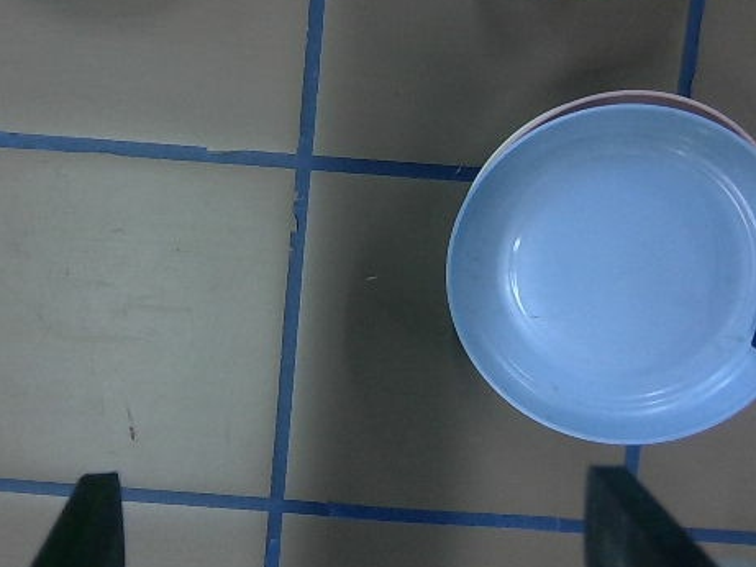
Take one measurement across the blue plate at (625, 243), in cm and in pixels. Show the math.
Physical size: about 21.2 cm
Edge pixels: (628, 105), (628, 443)
Size in pixels = 443 - 105 = 338 px
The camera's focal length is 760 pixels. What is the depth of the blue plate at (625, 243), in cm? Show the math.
Distance = focal length * physical size / size in pixels = 760 * 21.2 / 338 = 47.7 cm
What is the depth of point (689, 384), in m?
0.489
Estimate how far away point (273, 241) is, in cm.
50.4
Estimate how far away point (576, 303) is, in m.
0.503
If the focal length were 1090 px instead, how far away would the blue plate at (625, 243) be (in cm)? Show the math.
Distance = focal length * physical size / size in pixels = 1090 * 21.2 / 338 = 68.4 cm
